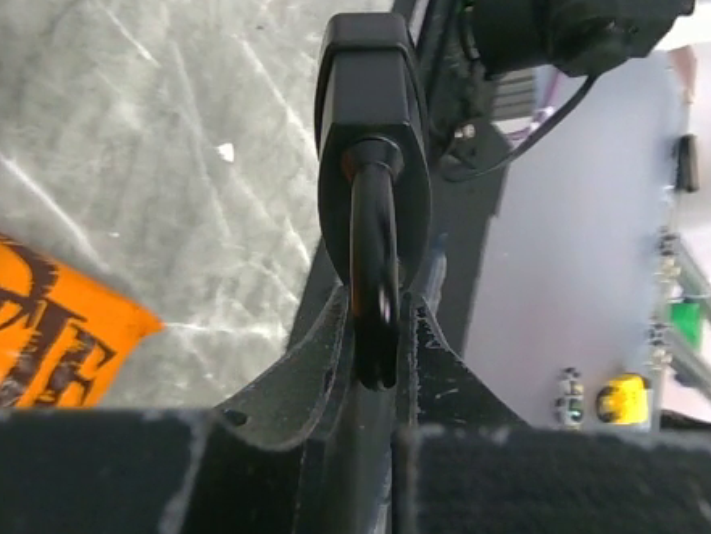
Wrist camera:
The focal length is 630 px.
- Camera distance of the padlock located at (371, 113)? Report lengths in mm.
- 127 millimetres
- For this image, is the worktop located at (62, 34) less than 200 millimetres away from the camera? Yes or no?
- no
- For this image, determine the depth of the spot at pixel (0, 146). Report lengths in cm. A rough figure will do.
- 24 centimetres
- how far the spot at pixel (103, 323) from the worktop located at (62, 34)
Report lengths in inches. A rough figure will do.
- 5 inches
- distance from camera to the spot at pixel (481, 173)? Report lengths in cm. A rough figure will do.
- 46 centimetres
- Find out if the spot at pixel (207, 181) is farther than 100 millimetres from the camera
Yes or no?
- yes
